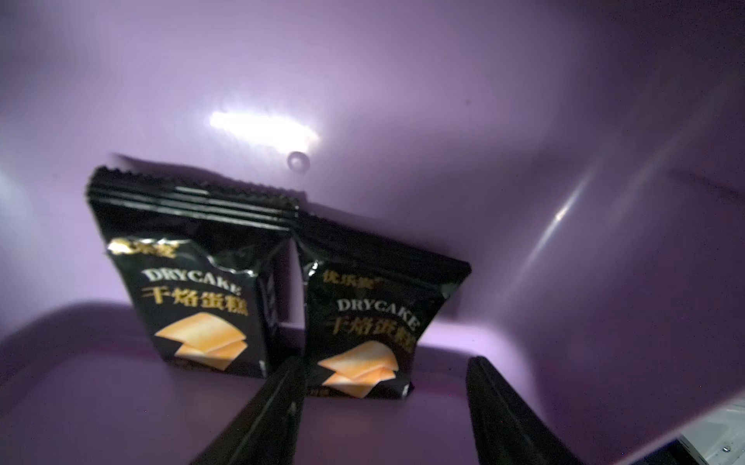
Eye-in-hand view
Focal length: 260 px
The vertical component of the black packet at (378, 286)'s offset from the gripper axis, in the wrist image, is 3.4 centimetres up.
